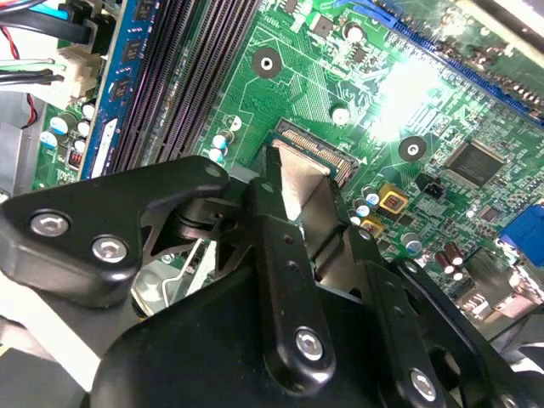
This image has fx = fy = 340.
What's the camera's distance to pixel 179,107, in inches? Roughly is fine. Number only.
6
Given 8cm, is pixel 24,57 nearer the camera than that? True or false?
false
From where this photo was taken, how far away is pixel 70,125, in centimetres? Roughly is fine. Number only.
15
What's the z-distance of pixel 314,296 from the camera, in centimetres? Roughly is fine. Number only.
8
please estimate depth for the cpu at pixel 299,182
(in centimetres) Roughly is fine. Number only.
16
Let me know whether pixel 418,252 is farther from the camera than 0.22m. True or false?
false
